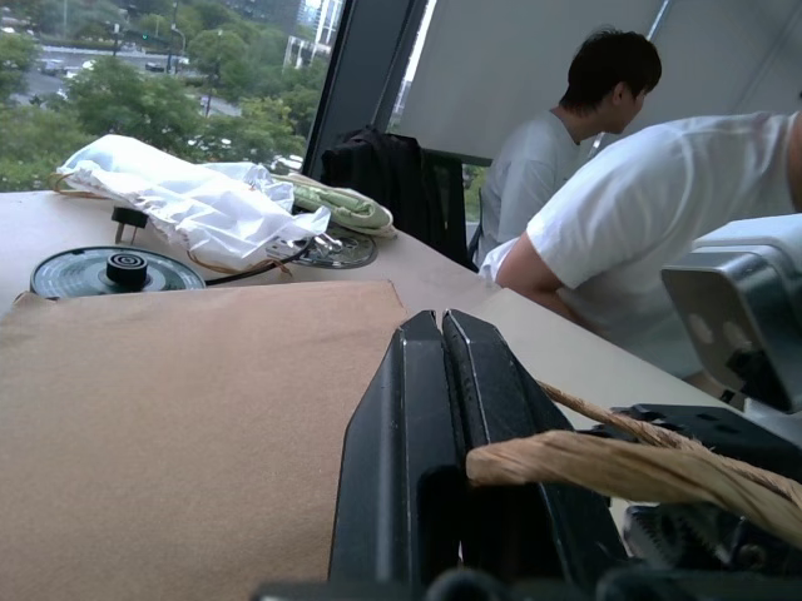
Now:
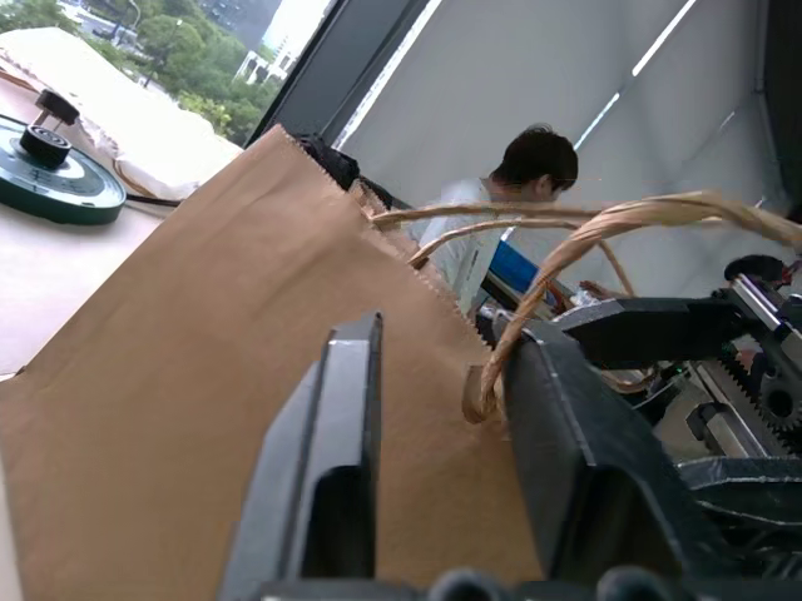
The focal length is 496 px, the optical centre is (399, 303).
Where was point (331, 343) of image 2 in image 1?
on the gripper
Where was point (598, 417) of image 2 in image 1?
on the gripper
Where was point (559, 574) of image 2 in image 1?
on the gripper
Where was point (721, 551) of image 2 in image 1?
on the gripper
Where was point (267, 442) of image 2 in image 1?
on the gripper
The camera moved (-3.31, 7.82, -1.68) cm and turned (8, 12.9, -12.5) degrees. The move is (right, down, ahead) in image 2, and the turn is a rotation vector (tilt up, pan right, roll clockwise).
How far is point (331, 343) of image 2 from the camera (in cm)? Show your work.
Match in image 1: it moves with the camera, so can't triangulate
Depth ≈ 8.2 cm
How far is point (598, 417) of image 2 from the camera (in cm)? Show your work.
Match in image 1: it moves with the camera, so can't triangulate
Depth ≈ 6.7 cm
